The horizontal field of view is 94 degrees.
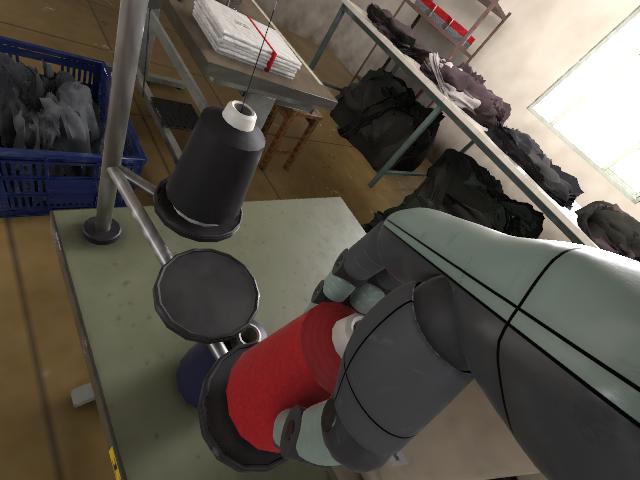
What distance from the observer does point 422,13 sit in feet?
11.551

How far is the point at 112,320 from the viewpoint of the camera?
1.077 ft

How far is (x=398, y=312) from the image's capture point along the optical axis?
0.091 meters

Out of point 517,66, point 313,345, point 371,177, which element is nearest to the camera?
point 313,345

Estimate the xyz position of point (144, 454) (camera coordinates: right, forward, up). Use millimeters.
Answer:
(-162, 278, -198)

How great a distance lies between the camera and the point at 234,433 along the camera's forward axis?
8.34 inches

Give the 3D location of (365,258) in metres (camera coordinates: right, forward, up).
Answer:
(0.026, 0.171, -0.010)

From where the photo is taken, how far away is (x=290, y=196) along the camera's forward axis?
6.451 ft

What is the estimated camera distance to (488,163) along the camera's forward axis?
380.8cm

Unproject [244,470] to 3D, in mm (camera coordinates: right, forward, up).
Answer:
(-51, 202, -154)

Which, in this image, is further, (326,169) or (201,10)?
(326,169)

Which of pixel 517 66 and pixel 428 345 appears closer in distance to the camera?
pixel 428 345

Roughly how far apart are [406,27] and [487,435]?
319.8 cm

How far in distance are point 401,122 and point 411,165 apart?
2.087 ft

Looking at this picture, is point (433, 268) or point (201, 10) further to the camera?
point (201, 10)

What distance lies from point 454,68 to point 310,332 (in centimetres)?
259.3

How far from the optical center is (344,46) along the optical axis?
5024 millimetres

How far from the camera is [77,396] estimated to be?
806 millimetres

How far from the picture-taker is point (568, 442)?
54mm

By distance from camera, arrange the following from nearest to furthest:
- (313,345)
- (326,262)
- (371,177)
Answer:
(313,345) < (326,262) < (371,177)

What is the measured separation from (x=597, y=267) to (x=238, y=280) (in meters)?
0.268

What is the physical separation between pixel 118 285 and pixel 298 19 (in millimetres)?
5238

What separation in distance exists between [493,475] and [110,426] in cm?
35.0
